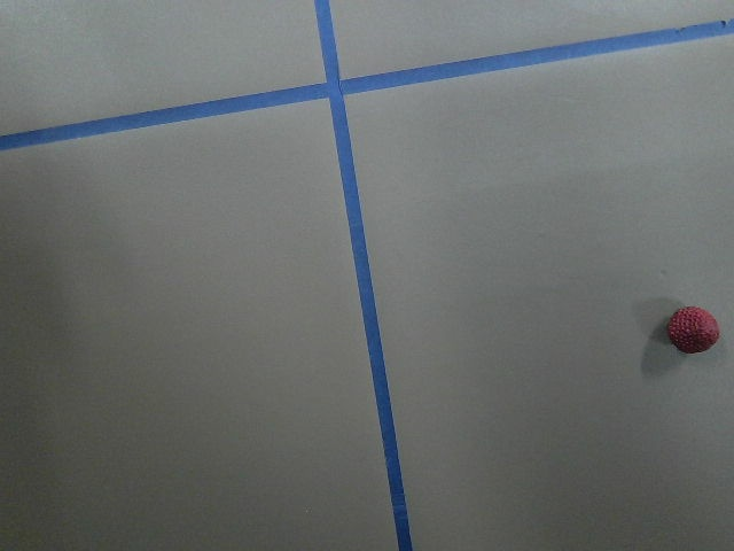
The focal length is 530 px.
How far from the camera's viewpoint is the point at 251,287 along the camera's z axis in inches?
14.73

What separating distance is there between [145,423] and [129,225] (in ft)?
0.462

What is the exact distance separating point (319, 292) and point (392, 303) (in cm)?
5.2

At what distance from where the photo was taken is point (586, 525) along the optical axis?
0.385 metres

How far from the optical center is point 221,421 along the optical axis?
1.252ft

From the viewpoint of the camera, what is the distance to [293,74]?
362mm

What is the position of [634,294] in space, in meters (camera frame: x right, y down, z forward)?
(0.186, 0.011, 0.372)

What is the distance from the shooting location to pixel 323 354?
1.238 ft

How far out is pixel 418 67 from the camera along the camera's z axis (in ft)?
1.186

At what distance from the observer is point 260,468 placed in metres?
0.384

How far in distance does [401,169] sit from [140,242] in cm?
18.9

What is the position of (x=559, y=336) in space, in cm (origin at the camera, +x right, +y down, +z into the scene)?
(13.4, 4.1, 37.5)

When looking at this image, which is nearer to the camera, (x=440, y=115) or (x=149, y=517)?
(x=440, y=115)

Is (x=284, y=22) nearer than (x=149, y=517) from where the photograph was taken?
Yes

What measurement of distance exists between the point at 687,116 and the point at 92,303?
0.432 m

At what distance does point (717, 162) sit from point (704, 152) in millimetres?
11

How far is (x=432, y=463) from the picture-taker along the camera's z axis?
38.3 centimetres

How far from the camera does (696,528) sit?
385 mm

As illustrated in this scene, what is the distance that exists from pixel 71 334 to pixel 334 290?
189mm

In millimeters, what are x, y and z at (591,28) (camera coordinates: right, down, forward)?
(150, -169, 358)
